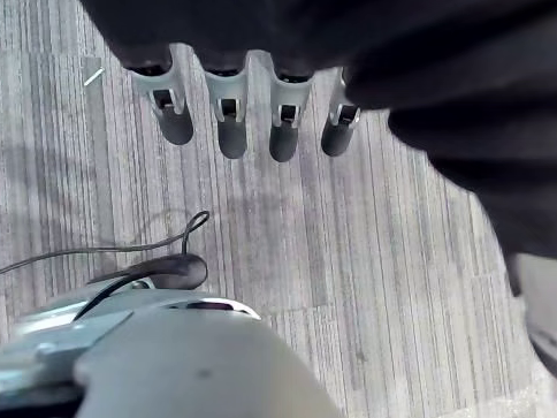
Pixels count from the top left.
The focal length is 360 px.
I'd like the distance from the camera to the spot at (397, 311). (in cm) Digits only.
71.9
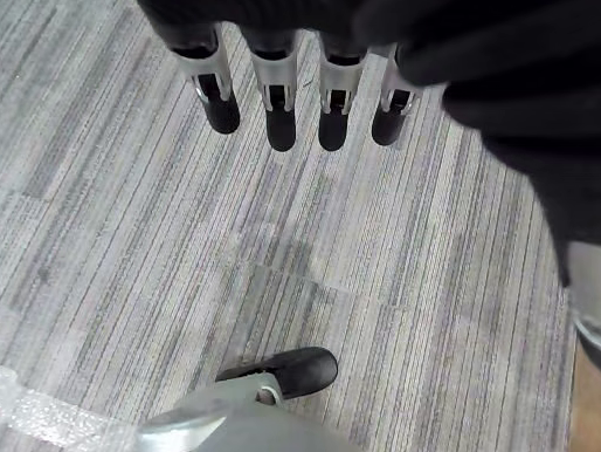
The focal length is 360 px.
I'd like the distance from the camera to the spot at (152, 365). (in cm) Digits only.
54.8
